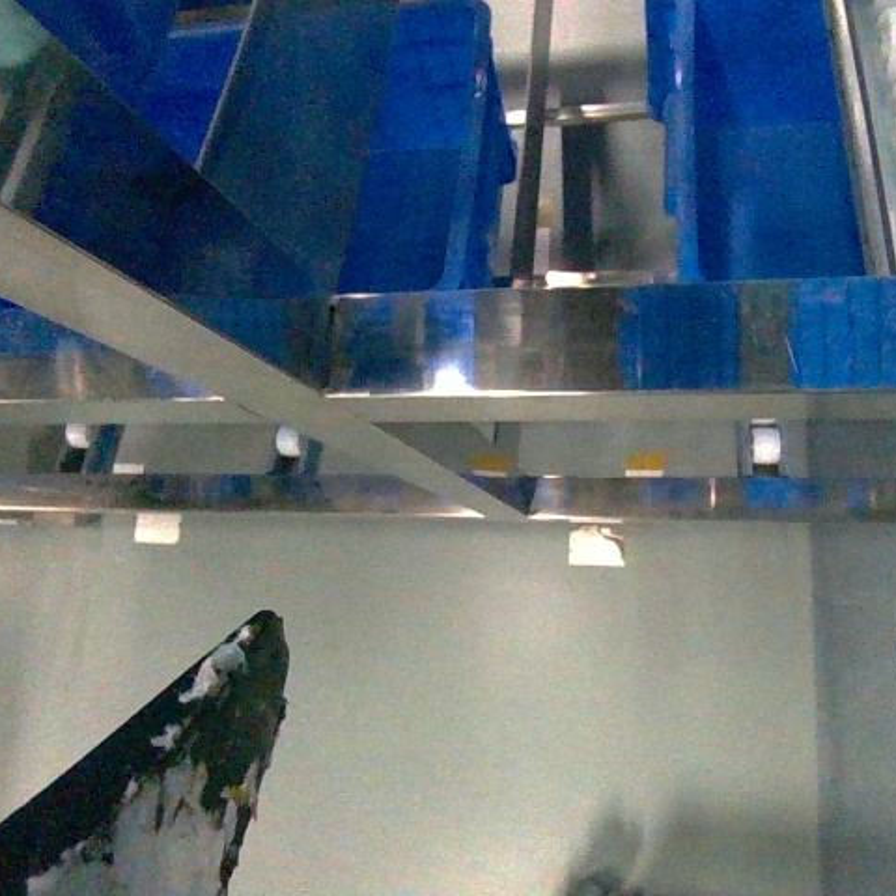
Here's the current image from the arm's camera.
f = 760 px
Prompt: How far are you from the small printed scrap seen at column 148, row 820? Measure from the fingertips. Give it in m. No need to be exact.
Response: 0.06 m

